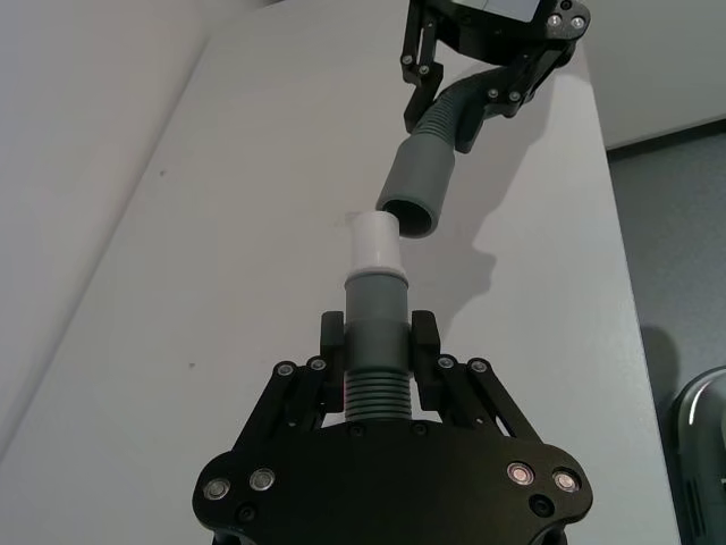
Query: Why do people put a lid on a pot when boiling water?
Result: A lid traps heat, so the water boils faster.
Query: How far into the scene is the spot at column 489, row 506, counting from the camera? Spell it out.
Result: ten centimetres
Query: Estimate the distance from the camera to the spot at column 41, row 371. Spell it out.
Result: forty-five centimetres
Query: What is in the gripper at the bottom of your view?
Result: A grey ribbed hose with a white end
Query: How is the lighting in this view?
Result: The lighting is soft and somewhat dim, with faint shadows on the white surface.
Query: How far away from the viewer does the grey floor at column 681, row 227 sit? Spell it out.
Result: one hundred sixteen centimetres
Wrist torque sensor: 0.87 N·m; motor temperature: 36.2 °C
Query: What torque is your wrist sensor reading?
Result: The wrist torque sensor is reading 0.87 N·m.
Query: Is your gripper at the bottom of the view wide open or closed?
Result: It is closed, with its fingers pressed against the sides of what it holds.
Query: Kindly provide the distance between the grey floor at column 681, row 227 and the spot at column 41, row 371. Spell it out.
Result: one hundred thirty-eight centimetres
